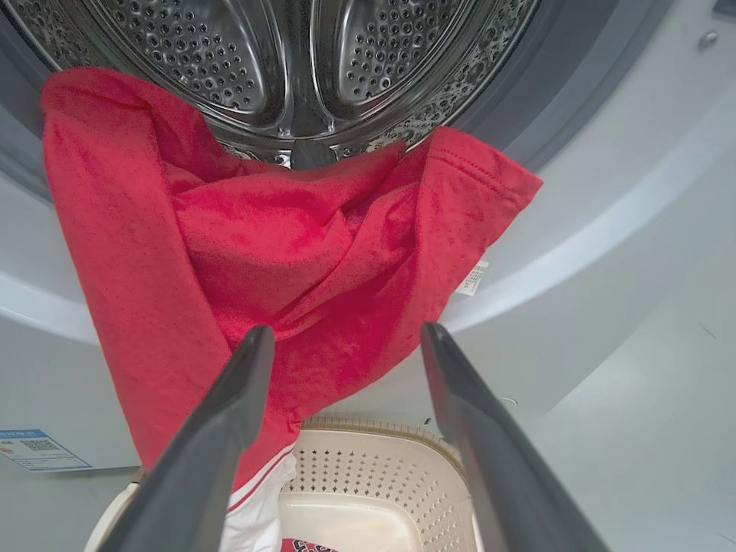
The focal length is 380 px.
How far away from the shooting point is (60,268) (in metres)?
0.197

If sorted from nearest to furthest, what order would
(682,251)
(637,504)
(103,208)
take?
1. (103,208)
2. (682,251)
3. (637,504)

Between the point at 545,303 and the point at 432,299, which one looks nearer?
the point at 432,299

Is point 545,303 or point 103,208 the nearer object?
point 103,208

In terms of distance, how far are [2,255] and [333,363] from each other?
0.193m

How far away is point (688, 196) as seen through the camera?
0.224 metres

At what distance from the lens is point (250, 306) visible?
0.204m

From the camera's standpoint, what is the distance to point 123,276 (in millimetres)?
174

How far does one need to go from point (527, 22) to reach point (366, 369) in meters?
0.201

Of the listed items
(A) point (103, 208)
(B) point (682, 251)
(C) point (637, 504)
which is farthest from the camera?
(C) point (637, 504)

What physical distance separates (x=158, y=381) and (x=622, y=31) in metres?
0.282

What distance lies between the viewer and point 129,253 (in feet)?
0.561

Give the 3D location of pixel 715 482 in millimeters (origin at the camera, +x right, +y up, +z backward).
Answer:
(512, -304, -545)

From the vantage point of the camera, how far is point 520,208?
0.196 meters

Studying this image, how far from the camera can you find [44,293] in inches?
8.25

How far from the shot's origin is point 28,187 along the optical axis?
0.550 feet

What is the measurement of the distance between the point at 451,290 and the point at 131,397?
0.192 meters

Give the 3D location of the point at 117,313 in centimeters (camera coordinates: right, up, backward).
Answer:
(-12.6, -1.9, -17.9)

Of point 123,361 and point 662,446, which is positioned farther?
point 662,446

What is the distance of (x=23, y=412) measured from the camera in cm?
26.0

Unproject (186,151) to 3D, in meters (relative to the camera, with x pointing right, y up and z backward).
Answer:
(-0.099, 0.068, -0.201)

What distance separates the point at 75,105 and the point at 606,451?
0.671m

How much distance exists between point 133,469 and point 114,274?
1.018 ft
